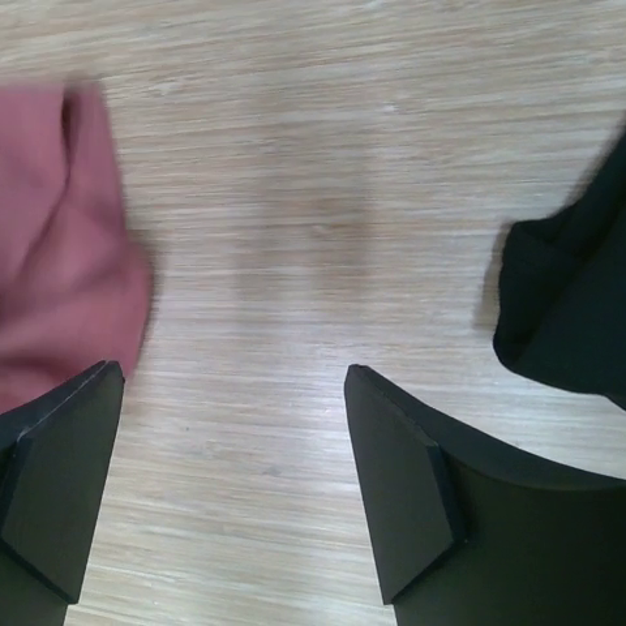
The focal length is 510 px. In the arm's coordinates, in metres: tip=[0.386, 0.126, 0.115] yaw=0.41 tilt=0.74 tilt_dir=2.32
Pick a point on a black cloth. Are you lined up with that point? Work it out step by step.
Black cloth: at (574, 331)
Where the gripper would land, going straight down: (295, 313)
Gap right in the picture ~ 0.106 m
Gap up in the picture ~ 0.006 m, after correcting for the viewing angle (in raw pixels, the point is below the landing spot)
Picture right, in the arm's axes = (cos(yaw), sin(yaw)) = (cos(0.41), sin(0.41)) = (0.917, 0.399)
Picture up, in the arm's axes = (-sin(yaw), cos(yaw)) = (-0.399, 0.917)
Move = gap right * picture right + gap up * picture up = 0.106 * (0.917, 0.399) + 0.006 * (-0.399, 0.917) = (0.095, 0.048) m
Target = tip + move = (0.386, 0.126) + (0.095, 0.048) = (0.481, 0.174) m
Length of the move = sqrt(0.095**2 + 0.048**2) = 0.106 m
Lined up (within 0.02 m)? 0.106 >= 0.02, so no
